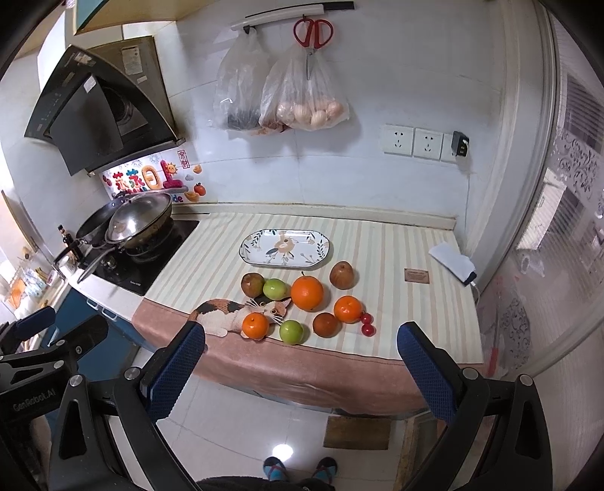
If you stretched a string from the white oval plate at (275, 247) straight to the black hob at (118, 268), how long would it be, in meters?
0.693m

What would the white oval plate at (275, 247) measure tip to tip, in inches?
10.9in

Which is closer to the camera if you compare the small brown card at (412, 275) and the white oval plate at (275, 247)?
the small brown card

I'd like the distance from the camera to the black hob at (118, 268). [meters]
0.763m

